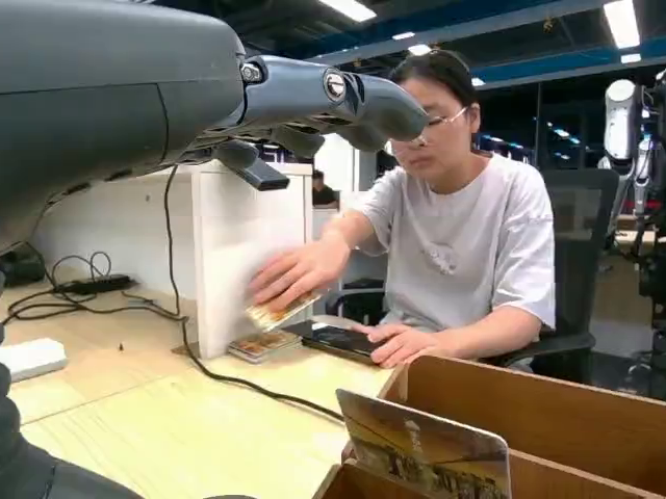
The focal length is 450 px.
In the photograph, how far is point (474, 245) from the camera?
2.381ft

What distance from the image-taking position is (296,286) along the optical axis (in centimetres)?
54.8

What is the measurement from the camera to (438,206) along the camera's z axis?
75.8 centimetres

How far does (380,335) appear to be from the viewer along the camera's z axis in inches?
23.15

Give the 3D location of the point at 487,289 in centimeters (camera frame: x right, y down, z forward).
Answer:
(24.7, 6.5, 73.0)

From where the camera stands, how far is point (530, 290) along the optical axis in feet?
2.170

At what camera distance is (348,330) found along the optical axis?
2.069 feet

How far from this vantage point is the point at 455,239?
74.5 centimetres

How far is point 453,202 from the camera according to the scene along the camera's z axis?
2.438ft

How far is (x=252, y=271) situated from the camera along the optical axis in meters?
0.589
